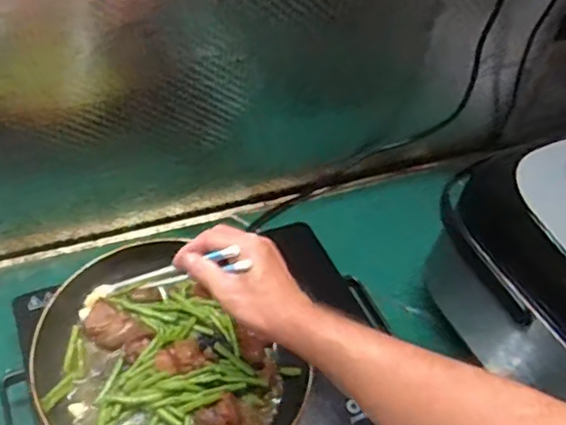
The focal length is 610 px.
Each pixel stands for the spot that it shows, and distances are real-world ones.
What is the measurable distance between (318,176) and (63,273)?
0.434m

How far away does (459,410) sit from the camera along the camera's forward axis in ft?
1.327

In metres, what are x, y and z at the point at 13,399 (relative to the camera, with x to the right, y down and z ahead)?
(-0.302, 0.208, 0.643)

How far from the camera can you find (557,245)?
0.632m

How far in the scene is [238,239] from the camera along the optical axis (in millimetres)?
550

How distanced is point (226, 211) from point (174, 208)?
83mm

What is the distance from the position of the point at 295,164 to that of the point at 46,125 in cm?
40.3

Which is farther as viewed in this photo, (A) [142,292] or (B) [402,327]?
(B) [402,327]

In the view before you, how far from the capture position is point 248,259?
20.49 inches

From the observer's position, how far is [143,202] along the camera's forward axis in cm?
86.1

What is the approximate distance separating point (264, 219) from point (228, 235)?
1.229ft

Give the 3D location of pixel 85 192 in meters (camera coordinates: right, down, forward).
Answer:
(-0.272, -0.027, 0.796)

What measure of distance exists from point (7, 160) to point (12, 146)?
2.7 centimetres

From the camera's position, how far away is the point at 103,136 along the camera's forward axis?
0.747 metres

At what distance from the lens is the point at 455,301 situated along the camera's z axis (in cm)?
76.8

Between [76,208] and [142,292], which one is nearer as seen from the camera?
[142,292]

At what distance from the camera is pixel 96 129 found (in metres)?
0.737

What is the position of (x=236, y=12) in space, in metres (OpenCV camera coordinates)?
(-0.059, -0.234, 0.711)

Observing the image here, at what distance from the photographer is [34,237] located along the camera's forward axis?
0.831 m

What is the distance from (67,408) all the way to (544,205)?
1.734 feet
